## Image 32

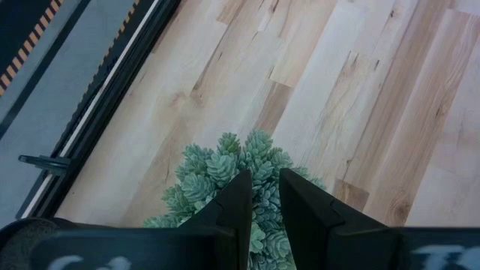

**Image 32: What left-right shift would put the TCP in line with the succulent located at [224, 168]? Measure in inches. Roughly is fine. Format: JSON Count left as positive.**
{"left_in": 1}

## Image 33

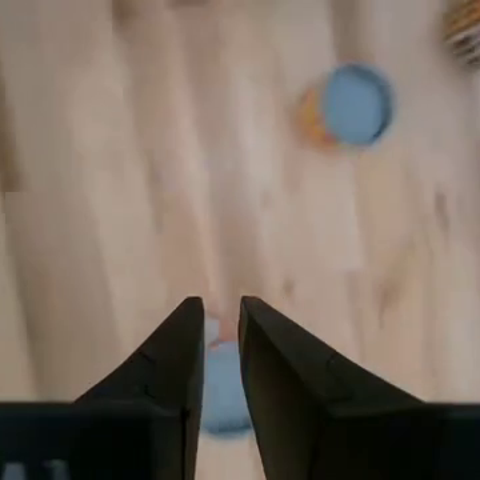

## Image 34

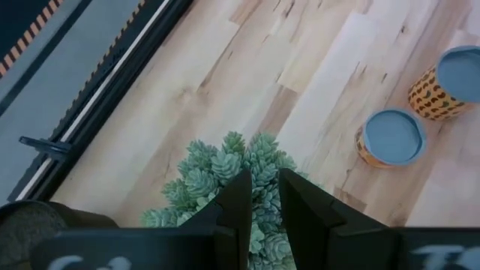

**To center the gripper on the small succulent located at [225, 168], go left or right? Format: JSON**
{"answer": "left"}

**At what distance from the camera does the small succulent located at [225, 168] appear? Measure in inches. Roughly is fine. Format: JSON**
{"answer_in": 7}

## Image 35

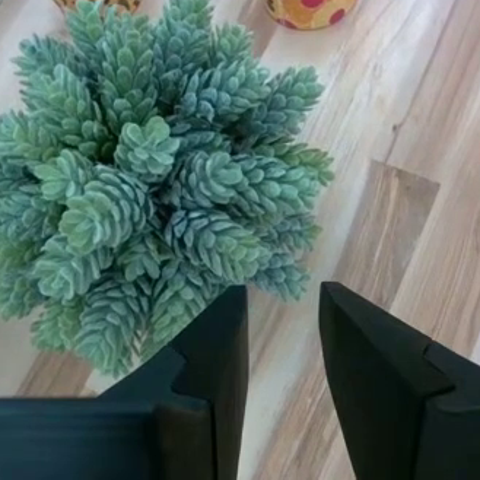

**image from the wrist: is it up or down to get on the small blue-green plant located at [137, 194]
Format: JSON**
{"answer": "up"}

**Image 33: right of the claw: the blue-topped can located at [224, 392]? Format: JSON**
{"answer": true}

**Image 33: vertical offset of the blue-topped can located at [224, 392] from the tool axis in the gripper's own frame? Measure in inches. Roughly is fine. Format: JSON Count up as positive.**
{"up_in": -5}

